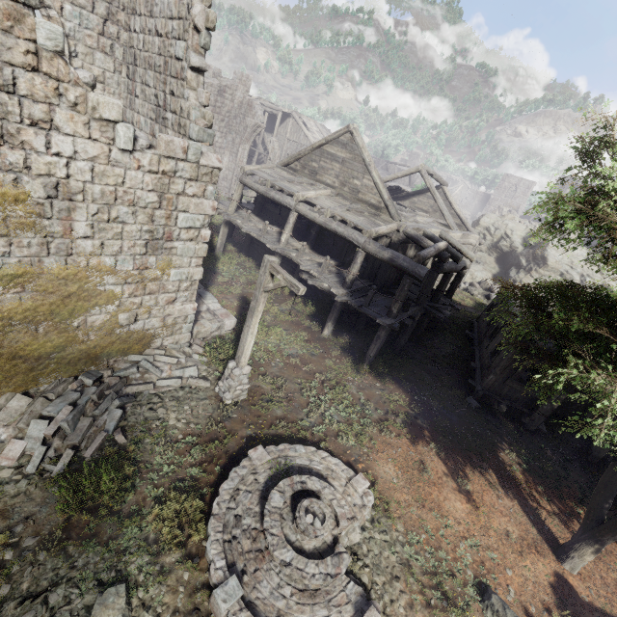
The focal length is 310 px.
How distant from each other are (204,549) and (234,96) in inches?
1377

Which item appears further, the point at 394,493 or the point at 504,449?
the point at 504,449

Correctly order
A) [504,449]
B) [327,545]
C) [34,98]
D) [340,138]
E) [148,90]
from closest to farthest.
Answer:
[34,98] < [327,545] < [148,90] < [504,449] < [340,138]

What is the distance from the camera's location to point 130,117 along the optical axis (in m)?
10.3

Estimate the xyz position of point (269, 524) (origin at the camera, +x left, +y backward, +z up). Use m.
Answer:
(0.79, -6.22, -4.37)

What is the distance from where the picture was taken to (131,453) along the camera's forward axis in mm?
7473

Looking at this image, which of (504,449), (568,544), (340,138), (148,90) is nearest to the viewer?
(568,544)

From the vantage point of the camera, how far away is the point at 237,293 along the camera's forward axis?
15844mm

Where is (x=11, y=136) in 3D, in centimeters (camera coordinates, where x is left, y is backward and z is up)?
(508, -527, 294)

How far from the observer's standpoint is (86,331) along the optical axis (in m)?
8.03

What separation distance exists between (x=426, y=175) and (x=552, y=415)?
1651 centimetres

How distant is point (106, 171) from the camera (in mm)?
6492

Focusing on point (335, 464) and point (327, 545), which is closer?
point (327, 545)

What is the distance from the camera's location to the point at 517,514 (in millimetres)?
8969

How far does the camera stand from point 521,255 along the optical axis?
1153 inches

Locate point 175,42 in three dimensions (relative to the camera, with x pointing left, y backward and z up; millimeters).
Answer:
(3458, -8047, 6928)

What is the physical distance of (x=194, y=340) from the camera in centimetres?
1138

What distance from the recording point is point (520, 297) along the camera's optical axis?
949 cm

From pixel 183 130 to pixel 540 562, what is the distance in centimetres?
1472

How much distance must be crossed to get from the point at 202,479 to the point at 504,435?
36.6 ft

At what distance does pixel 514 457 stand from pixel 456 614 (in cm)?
630

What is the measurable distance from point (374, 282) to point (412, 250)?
2.91 meters

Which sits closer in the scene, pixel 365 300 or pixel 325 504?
pixel 325 504
